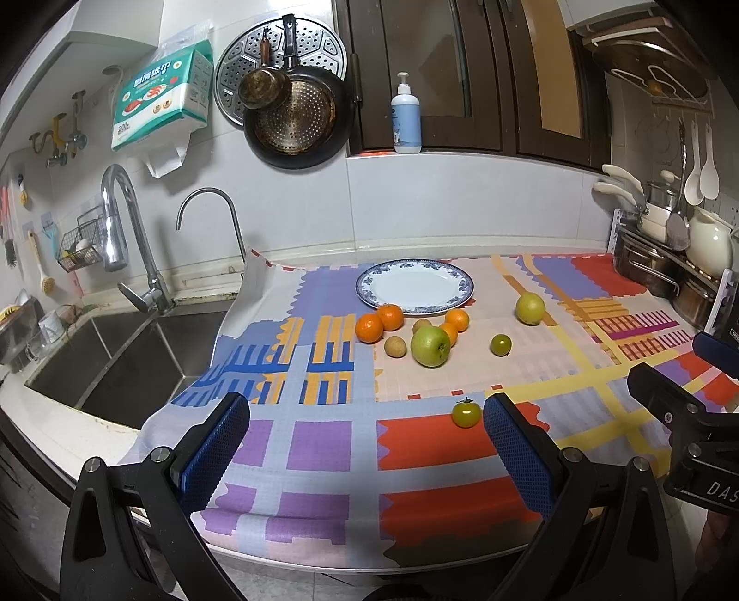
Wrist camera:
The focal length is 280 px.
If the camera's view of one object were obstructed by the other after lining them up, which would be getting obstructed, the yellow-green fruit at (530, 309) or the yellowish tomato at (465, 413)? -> the yellow-green fruit
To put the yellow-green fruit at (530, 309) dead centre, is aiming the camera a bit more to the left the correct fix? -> no
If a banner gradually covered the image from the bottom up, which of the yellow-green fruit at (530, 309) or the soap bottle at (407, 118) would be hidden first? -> the yellow-green fruit
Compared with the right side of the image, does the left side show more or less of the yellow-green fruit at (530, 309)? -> less
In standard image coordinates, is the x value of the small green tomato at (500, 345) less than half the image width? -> no
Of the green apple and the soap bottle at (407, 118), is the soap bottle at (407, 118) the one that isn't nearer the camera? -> yes
